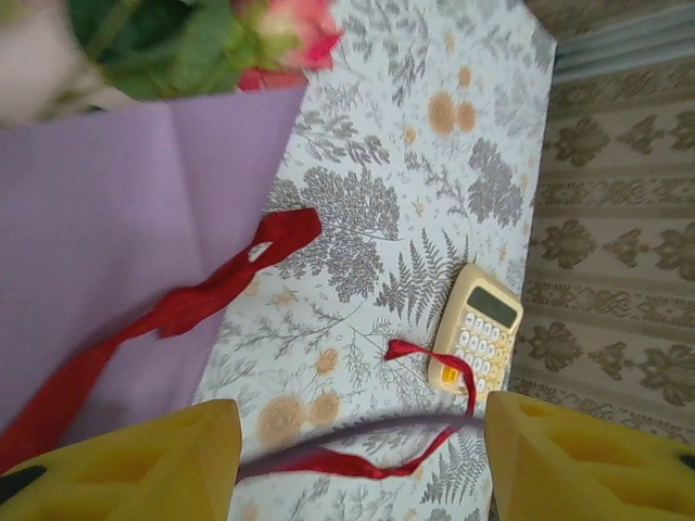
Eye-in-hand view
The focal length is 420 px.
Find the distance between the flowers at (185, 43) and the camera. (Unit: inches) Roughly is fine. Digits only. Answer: 9
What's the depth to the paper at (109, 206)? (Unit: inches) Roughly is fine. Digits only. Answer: 7
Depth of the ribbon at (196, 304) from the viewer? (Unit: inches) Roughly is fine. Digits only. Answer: 9
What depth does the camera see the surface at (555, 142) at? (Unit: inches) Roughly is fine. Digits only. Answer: 24
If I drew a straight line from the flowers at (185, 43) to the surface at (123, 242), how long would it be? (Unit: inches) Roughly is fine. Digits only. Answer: 4
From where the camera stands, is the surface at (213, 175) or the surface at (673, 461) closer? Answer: surface at (673, 461)
